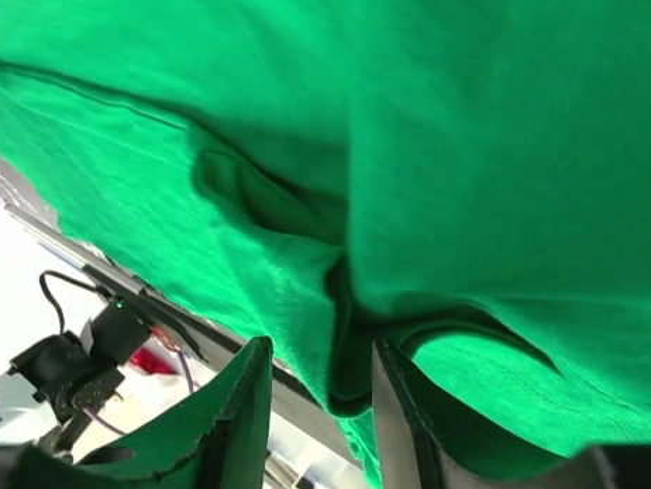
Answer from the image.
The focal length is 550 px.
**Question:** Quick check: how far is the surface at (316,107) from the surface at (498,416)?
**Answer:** About 12.0 centimeters.

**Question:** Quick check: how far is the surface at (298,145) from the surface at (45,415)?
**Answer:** About 53.0 centimeters.

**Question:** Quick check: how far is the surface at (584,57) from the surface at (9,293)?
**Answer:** About 94.9 centimeters.

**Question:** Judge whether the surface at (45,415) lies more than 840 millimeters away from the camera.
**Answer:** No.

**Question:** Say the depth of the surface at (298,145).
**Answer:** Close to 17.3 centimeters.

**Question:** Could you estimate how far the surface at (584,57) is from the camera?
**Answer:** Close to 8.6 centimeters.

